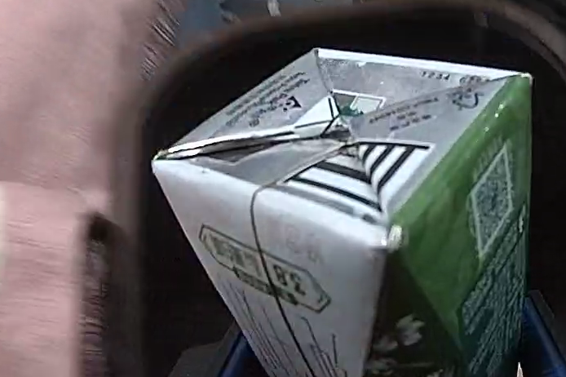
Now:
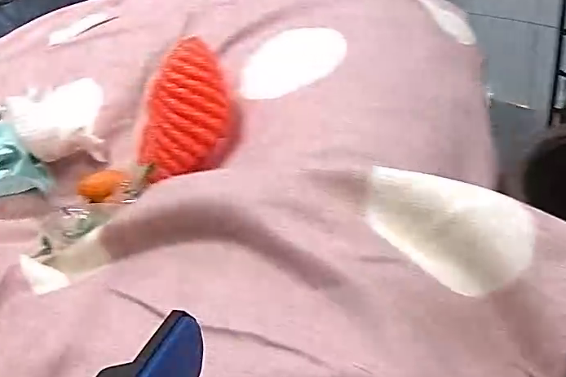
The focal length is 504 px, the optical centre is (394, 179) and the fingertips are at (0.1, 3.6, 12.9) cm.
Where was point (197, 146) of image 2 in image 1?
out of view
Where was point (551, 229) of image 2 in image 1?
[33, 240]
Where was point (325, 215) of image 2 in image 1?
out of view
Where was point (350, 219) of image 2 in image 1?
out of view
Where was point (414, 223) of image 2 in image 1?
out of view
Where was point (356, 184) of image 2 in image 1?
out of view
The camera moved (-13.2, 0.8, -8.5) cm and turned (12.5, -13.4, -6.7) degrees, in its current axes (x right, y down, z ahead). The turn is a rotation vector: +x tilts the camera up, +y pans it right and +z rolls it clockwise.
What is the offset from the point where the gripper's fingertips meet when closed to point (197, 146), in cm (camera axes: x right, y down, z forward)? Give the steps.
In image 1: out of view, so can't triangulate
Estimated depth ~ 24.7 cm
Right of the camera ~ -10.3 cm
Down from the camera ~ -1.7 cm
Offset = (right, down, depth) - fingertips = (-10.3, -1.7, 24.7) - (0.1, 3.6, 12.9) = (-10.4, -5.3, 11.8) cm
Would the fingertips close on that exact spot? no
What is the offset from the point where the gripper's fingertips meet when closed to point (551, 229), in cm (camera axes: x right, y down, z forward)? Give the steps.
In image 1: (33, 240)
Lens distortion: too large to triangulate
Estimated depth ~ 20.1 cm
Right of the camera ~ 6.5 cm
Down from the camera ~ 2.1 cm
Offset = (right, down, depth) - fingertips = (6.5, 2.1, 20.1) - (0.1, 3.6, 12.9) = (6.4, -1.5, 7.2) cm
Would the fingertips close on that exact spot? no
